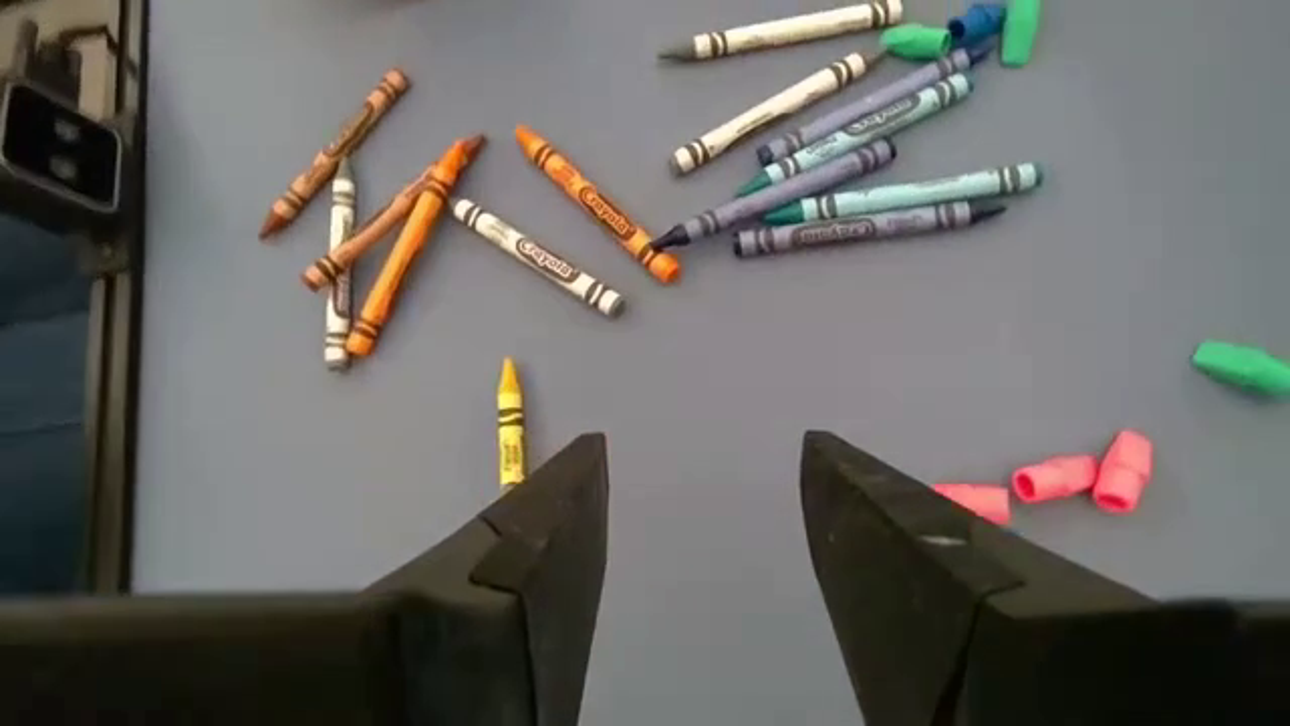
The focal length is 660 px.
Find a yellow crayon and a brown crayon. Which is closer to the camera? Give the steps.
Yellow crayon: pixel (508, 390), depth ≈ 23.2 cm
Brown crayon: pixel (396, 83), depth ≈ 27.8 cm
Comparison: 23.2 < 27.8
Closer: yellow crayon
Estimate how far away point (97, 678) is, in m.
0.037
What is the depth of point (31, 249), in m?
0.289
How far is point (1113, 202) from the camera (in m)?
0.215
